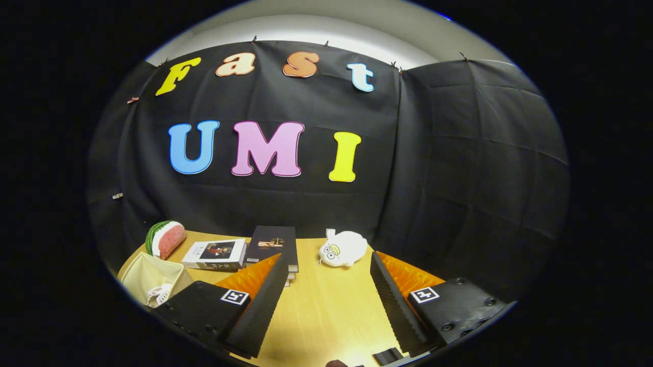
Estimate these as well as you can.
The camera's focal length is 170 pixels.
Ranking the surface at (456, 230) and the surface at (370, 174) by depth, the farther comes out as the surface at (370, 174).
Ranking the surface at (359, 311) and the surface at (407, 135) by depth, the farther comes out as the surface at (407, 135).
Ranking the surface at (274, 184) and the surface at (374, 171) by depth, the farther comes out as the surface at (374, 171).
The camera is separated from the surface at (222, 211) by seventy-eight centimetres.
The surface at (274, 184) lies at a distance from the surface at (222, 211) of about thirty-five centimetres.
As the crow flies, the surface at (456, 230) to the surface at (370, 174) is sixty-three centimetres.
